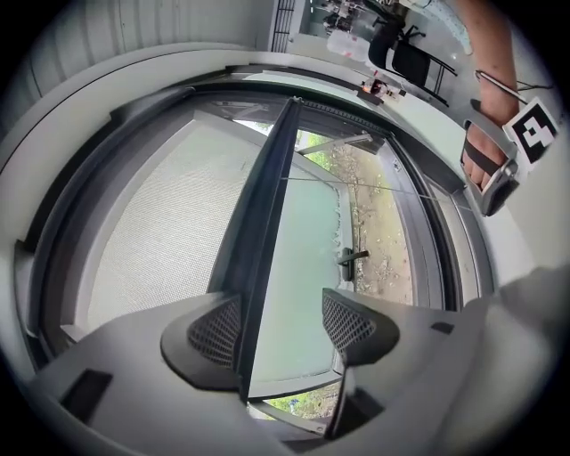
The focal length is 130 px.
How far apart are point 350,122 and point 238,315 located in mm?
589

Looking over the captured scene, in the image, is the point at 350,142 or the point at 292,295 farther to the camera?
the point at 350,142

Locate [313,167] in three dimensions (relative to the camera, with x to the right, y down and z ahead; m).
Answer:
(0.132, -0.267, 0.570)

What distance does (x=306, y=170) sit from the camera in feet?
1.907

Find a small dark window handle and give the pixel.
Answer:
(349, 258)

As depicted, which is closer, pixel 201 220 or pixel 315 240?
pixel 201 220

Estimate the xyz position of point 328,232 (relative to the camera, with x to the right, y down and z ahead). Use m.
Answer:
(0.169, 0.022, 0.497)

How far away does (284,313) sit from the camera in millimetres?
323

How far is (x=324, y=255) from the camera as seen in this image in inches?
17.75

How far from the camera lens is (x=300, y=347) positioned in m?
0.303

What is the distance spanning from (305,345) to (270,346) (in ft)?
0.357

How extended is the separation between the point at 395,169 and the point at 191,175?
0.643m

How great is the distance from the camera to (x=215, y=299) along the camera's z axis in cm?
6.9

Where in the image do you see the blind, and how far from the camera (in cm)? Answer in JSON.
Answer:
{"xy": [159, 231], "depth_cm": 25.1}

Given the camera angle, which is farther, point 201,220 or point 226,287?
point 201,220

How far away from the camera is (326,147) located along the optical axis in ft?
1.606

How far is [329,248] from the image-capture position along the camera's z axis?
0.469m

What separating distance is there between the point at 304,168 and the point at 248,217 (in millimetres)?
545

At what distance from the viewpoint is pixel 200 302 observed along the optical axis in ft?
0.202
